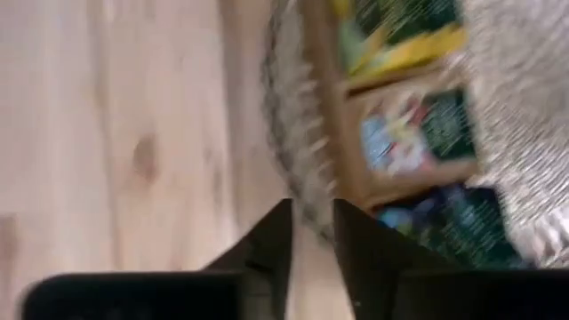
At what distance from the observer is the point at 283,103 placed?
0.228m

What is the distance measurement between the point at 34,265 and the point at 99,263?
0.046 m

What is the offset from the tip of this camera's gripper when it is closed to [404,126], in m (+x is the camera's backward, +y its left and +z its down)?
(-0.071, -0.061, -0.040)

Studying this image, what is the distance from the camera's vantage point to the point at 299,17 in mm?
227

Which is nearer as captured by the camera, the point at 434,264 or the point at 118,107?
the point at 434,264

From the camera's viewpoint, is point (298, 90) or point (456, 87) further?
point (298, 90)

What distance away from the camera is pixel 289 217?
89 millimetres

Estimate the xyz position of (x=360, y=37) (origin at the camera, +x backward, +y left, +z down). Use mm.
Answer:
(-182, -45, -78)

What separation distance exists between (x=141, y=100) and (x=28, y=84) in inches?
3.24

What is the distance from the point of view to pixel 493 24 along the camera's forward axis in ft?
0.797

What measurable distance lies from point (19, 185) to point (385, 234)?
10.45 inches

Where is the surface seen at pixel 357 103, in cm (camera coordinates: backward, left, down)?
(-19.0, -4.5, -3.8)

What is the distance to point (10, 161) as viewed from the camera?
0.693ft

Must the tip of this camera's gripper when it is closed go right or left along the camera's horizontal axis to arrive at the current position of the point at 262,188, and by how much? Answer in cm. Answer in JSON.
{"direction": "left", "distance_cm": 3.3}

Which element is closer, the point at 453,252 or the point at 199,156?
the point at 453,252

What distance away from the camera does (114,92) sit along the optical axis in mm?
219

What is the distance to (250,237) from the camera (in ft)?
0.237

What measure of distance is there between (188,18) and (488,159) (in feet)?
0.898

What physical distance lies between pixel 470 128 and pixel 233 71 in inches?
6.71

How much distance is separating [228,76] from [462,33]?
162 mm

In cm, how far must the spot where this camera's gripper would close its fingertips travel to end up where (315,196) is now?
12.2

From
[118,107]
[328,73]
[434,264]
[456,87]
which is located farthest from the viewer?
[118,107]

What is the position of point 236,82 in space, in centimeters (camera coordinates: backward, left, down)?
(-22.8, 4.2, -6.2)

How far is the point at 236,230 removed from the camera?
229 millimetres

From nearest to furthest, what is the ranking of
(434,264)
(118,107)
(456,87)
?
(434,264) < (456,87) < (118,107)

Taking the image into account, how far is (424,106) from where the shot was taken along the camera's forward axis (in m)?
0.175

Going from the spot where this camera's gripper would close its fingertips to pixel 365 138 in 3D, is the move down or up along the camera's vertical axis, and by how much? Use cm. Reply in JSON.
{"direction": "up", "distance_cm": 3.3}
